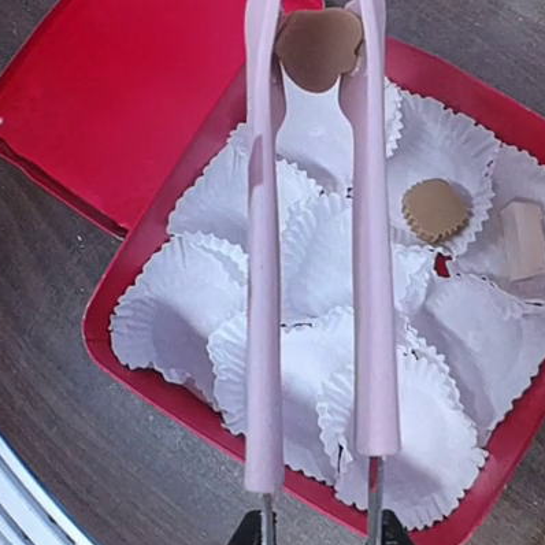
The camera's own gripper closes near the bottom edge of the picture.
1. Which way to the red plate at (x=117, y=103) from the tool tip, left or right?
left
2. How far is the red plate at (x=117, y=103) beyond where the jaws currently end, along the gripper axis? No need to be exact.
approximately 21 cm
